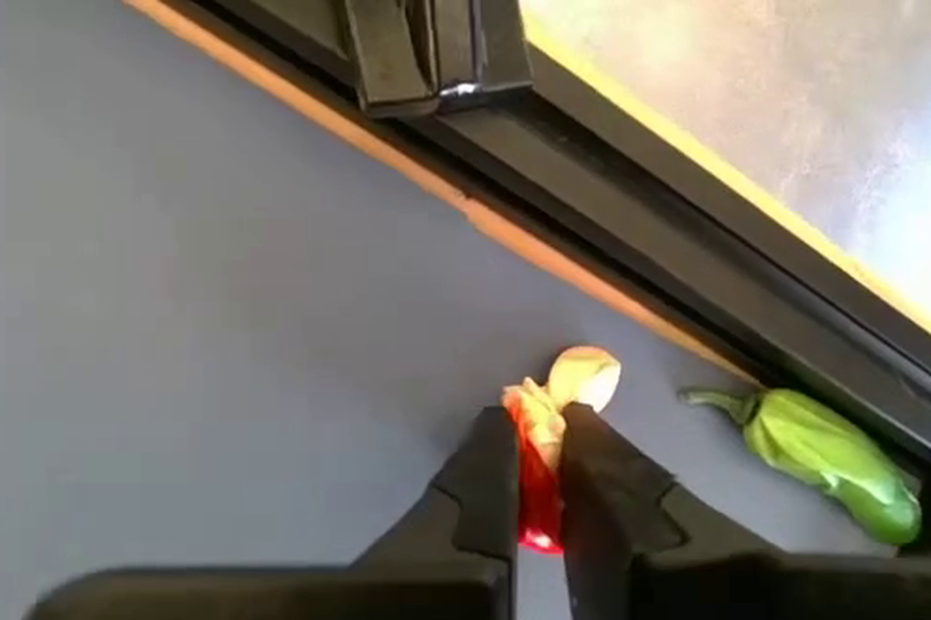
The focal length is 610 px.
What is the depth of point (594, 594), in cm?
7.1
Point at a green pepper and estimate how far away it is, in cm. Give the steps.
Position in the image: (800, 434)
Edges: (791, 475), (834, 413)
Size in pixels = sqrt((834 - 791)^2 + (475 - 413)^2) = 75 px
Actual size: about 1.5 cm
Distance from the camera = focal length * actual size / size in pixels = 610 * 1.5 / 75 = 12.2 cm
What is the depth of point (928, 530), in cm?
12.9
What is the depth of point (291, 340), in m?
0.109
